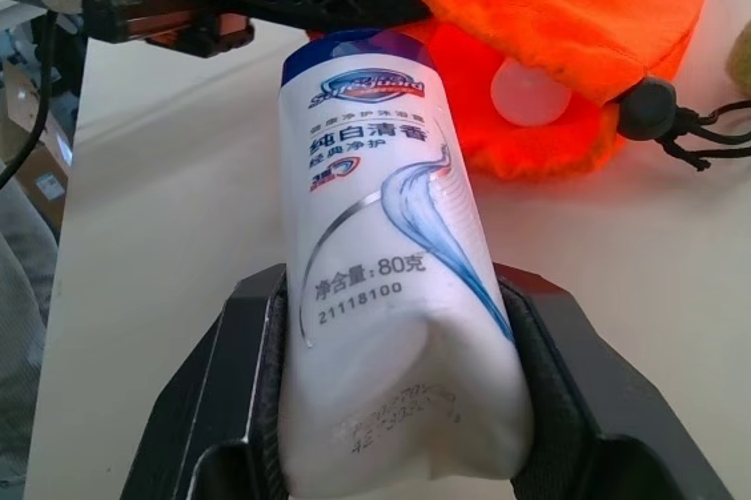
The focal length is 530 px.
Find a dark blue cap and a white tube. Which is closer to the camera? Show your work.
Dark blue cap: at (361, 40), depth: about 11.0 cm
White tube: at (402, 378), depth: about 6.3 cm
Comparison: 6.3 < 11.0
Answer: white tube
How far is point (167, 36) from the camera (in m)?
0.17
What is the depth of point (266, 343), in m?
0.07
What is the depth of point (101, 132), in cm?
27.2
